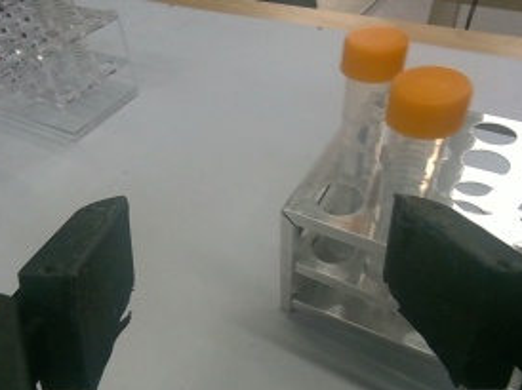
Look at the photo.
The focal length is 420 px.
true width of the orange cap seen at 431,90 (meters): 0.020
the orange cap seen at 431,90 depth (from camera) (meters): 0.109
